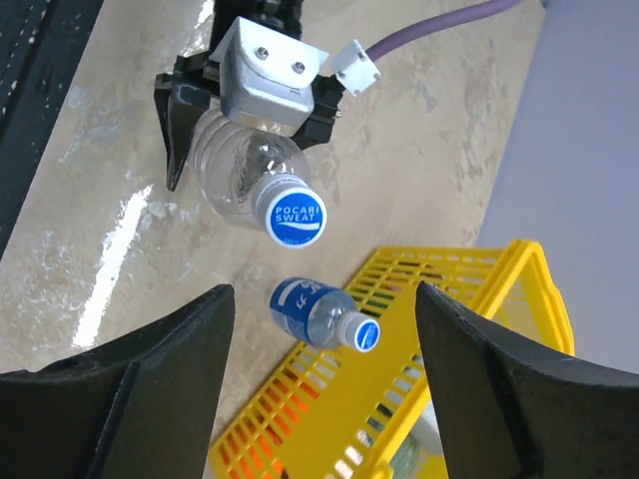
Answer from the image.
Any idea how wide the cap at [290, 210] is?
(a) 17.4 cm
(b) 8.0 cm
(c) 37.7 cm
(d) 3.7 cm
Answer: d
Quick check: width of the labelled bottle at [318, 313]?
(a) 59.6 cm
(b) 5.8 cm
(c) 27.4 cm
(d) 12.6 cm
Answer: b
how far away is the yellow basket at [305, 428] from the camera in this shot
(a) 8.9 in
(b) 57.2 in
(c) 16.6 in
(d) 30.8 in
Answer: c
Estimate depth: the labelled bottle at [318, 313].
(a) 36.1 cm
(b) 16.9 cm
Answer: a
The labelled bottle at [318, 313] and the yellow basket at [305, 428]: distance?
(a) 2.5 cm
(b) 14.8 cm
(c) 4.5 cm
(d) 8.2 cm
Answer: b
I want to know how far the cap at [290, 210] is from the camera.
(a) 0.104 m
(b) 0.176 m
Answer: b
